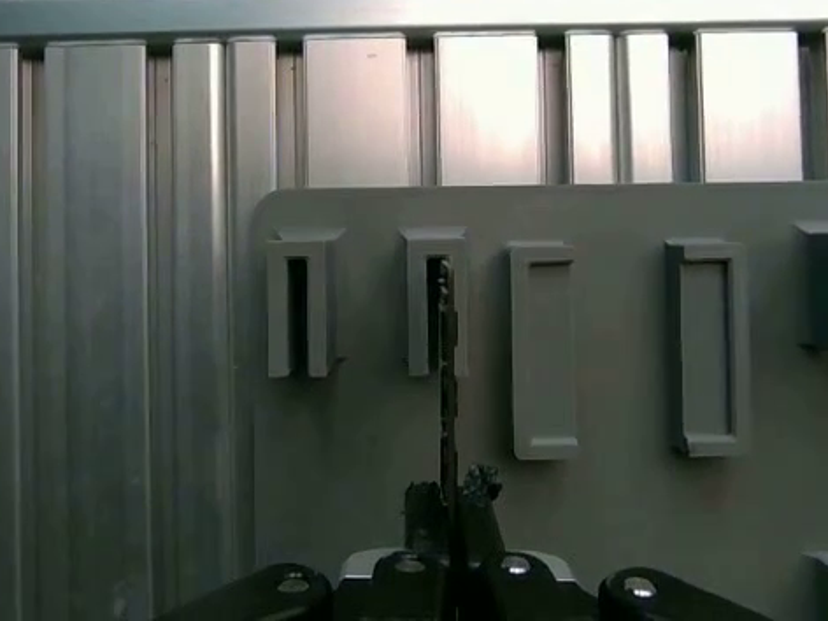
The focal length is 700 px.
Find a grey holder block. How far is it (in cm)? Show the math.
Position in the image: (541, 265)
Edges: (540, 242), (546, 459)
Size in the image = sqrt((546 - 540)^2 + (459 - 242)^2) = 217 px
Real size: about 5.9 cm
Depth = focal length * real size / size in the image = 700 * 5.9 / 217 = 19.0 cm
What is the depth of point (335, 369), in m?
0.200
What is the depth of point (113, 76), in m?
0.208
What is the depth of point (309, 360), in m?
0.177
